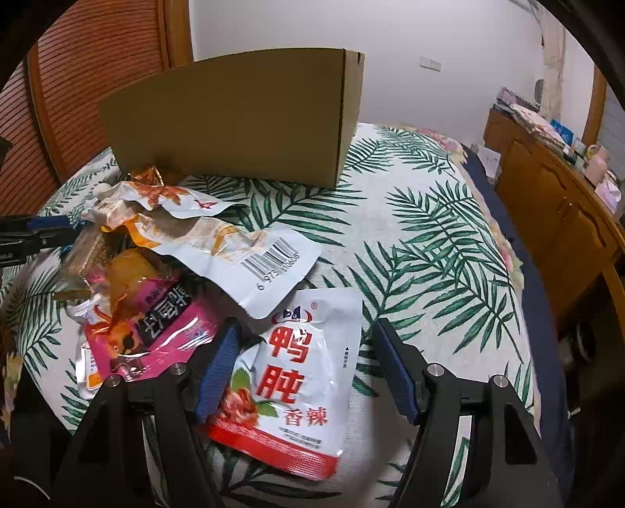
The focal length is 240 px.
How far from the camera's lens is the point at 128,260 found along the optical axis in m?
0.112

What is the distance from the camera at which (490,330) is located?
117 mm

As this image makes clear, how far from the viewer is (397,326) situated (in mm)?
125

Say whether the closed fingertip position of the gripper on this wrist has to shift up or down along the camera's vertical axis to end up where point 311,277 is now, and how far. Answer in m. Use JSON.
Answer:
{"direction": "up", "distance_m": 0.025}

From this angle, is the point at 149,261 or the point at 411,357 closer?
the point at 411,357

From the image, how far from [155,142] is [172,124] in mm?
40

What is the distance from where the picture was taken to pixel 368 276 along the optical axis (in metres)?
0.147

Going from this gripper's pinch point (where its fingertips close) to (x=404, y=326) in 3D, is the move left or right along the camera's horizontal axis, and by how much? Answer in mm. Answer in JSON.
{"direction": "right", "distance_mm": 55}

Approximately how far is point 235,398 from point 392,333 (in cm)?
7.6

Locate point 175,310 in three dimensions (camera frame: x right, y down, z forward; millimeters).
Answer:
(-71, 28, 116)

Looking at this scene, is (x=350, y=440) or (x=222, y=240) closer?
(x=350, y=440)

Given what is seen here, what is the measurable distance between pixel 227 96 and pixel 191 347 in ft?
0.602

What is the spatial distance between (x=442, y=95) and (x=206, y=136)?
200.6 cm

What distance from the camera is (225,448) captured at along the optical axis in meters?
0.081

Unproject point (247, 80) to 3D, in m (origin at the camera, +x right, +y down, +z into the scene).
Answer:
(-0.045, -0.136, 0.143)

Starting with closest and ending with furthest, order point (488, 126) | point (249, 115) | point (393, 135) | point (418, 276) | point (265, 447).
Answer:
point (265, 447) < point (418, 276) < point (249, 115) < point (393, 135) < point (488, 126)

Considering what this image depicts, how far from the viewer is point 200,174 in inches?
9.04

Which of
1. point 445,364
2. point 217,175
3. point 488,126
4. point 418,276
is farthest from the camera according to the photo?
point 488,126

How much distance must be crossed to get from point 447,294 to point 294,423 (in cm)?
12.0

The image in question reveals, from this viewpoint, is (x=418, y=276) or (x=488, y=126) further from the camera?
(x=488, y=126)

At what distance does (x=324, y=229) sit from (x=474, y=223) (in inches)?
5.65

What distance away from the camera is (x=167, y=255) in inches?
4.62

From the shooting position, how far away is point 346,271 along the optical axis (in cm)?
15.0

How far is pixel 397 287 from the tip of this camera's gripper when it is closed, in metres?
0.060

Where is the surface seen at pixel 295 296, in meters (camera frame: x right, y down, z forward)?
(-0.005, 0.019, 0.121)

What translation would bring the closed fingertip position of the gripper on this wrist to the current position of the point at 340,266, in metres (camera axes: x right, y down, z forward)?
(0.020, -0.032, 0.023)

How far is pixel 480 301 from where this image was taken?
0.132 metres
